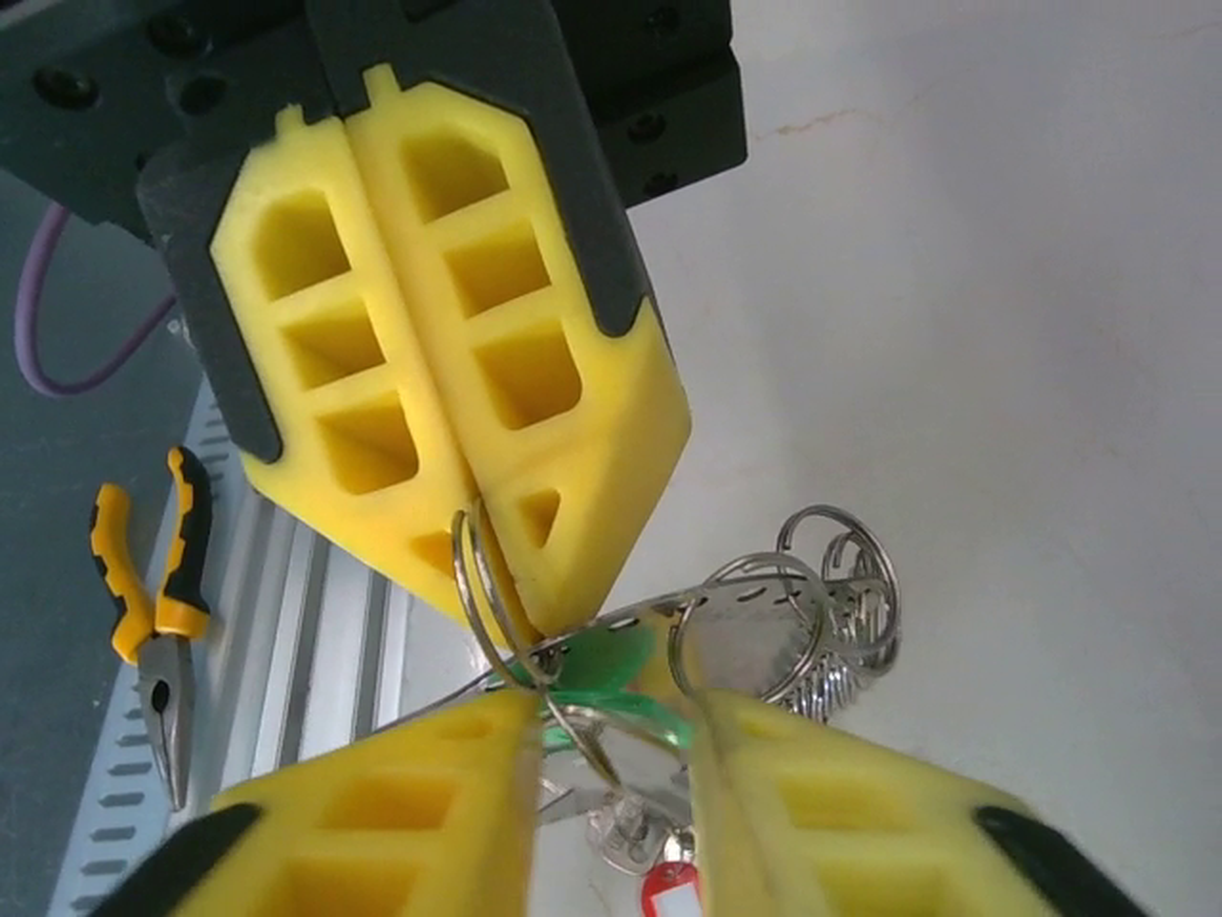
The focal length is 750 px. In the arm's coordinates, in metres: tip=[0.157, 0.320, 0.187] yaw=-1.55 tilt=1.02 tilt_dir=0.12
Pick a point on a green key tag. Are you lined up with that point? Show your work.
Green key tag: pixel (615, 702)
Where the gripper would land if lowered straight down: (619, 728)
Gap right in the image ≈ -0.001 m
Gap up in the image ≈ 0.003 m
Image right, in the arm's axes = (cos(yaw), sin(yaw)) = (cos(-1.55), sin(-1.55)) = (0.021, -1.000)
Image up, in the arm's axes = (-sin(yaw), cos(yaw)) = (1.000, 0.021)
Move = gap right × image right + gap up × image up = -0.001 × (0.021, -1.000) + 0.003 × (1.000, 0.021) = (0.003, 0.001) m
New position = tip + move = (0.157, 0.320) + (0.003, 0.001) = (0.160, 0.321) m
Distance to move = √(0.003² + 0.001²) = 0.003 m
Lined up (within 0.02 m)? 0.003 < 0.02, so yes
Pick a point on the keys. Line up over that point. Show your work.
Keys: pixel (631, 837)
Where the gripper would land if lowered straight down: (619, 728)
Gap right in the image ≈ -0.022 m
Gap up in the image ≈ 0.000 m
Image right, in the arm's axes = (cos(yaw), sin(yaw)) = (cos(-1.55), sin(-1.55)) = (0.021, -1.000)
Image up, in the arm's axes = (-sin(yaw), cos(yaw)) = (1.000, 0.021)
Move = gap right × image right + gap up × image up = -0.022 × (0.021, -1.000) + 0.000 × (1.000, 0.021) = (0.000, 0.022) m
New position = tip + move = (0.157, 0.320) + (0.000, 0.022) = (0.157, 0.342) m
Distance to move = √(0.000² + 0.022²) = 0.022 m
Lined up before the move (within 0.02 m)? 0.022 ≥ 0.02, so no
